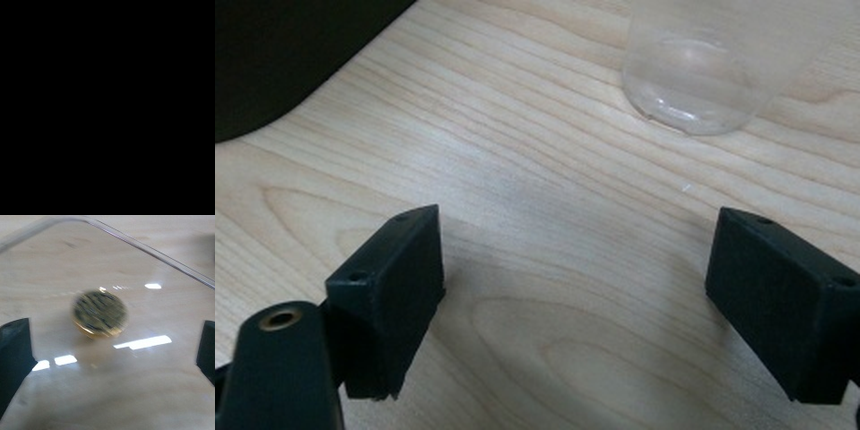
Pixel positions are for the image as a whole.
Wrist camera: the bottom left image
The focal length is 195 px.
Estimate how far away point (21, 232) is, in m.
0.201
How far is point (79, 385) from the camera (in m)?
0.123
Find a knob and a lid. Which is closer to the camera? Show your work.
Knob: pixel (100, 313), depth ≈ 11.4 cm
Lid: pixel (175, 363), depth ≈ 14.1 cm
Depths: 11.4 < 14.1
Answer: knob
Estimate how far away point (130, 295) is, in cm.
17.2
